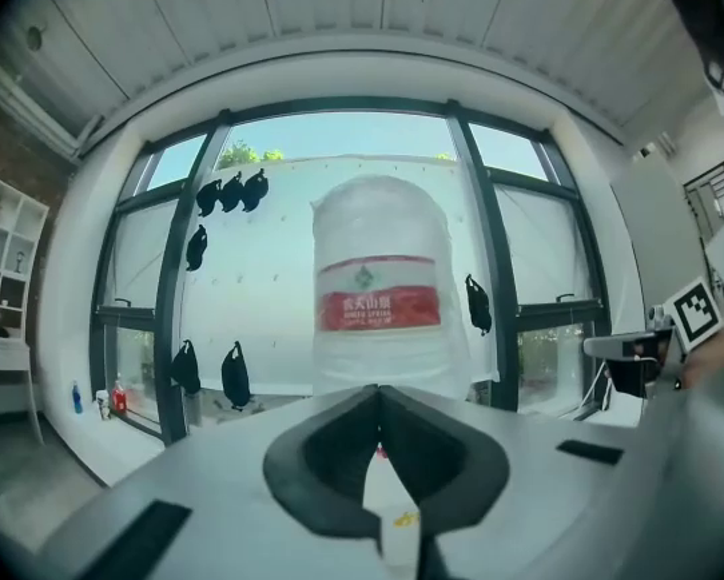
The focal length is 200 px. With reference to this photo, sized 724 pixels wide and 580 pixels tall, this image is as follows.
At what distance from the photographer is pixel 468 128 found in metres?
0.99

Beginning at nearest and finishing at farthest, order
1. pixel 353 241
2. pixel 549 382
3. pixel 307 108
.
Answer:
pixel 353 241 → pixel 549 382 → pixel 307 108

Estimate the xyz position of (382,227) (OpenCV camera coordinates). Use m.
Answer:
(0.030, -0.091, 0.284)

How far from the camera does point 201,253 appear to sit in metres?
0.94

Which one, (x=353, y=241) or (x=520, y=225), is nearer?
(x=353, y=241)

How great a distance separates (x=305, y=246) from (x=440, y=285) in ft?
2.61

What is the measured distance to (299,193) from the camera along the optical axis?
3.296ft

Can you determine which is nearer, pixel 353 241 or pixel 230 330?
pixel 353 241

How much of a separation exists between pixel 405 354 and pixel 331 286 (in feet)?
0.47

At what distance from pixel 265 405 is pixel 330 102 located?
1.92 meters

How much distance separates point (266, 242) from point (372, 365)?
0.93 meters

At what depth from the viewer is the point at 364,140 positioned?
43.01 inches

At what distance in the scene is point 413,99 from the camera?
1.10m

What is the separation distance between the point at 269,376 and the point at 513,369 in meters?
1.12

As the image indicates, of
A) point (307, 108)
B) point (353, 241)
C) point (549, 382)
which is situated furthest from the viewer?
point (307, 108)

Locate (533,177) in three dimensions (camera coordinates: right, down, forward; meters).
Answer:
(1.111, -0.736, 0.944)

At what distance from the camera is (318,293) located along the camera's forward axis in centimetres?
32.4

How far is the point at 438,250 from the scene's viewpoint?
1.022 feet

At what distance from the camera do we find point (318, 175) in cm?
102.5

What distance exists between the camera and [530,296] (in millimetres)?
852

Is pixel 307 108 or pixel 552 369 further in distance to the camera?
pixel 307 108

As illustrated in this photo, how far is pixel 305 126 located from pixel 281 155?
30.9 centimetres

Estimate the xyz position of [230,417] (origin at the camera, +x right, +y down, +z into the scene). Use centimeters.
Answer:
(-66.7, 64.3, 83.1)
